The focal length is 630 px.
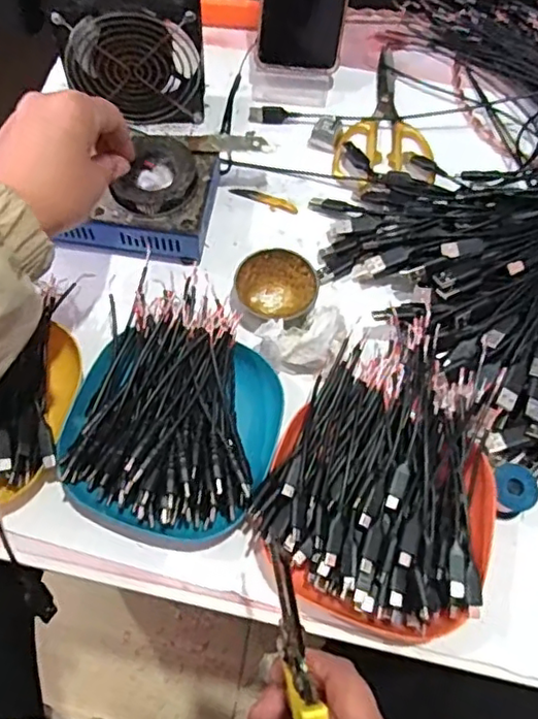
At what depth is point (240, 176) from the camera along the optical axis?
54.6 cm

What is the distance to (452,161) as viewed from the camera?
550 mm

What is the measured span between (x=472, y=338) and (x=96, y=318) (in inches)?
11.01

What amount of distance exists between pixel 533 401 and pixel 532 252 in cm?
11.8

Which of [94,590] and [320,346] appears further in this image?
[94,590]

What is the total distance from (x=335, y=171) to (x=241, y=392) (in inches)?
9.03

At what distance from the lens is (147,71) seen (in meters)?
0.515

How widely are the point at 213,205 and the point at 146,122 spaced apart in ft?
0.361

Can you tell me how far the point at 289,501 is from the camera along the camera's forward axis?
0.391m

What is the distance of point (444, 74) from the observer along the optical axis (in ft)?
1.968

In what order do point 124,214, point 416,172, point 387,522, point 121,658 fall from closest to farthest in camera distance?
point 387,522 < point 124,214 < point 416,172 < point 121,658

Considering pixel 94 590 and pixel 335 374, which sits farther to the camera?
pixel 94 590

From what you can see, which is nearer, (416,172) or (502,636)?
(502,636)

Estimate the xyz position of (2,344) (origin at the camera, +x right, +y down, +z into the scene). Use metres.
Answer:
(-0.142, -0.008, 0.327)

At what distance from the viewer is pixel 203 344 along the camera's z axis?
0.423m

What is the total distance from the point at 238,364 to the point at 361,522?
13.2 cm

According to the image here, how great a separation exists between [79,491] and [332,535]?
0.167 m

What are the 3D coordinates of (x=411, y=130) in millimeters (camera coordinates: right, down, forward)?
(130, -209, 567)

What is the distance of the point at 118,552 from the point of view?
1.382ft

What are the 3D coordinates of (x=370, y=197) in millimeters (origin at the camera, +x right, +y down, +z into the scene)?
(86, -138, 530)

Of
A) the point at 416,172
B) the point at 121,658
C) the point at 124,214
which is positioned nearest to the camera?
the point at 124,214

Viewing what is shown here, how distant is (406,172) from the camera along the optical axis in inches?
21.02

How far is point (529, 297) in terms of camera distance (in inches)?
18.36
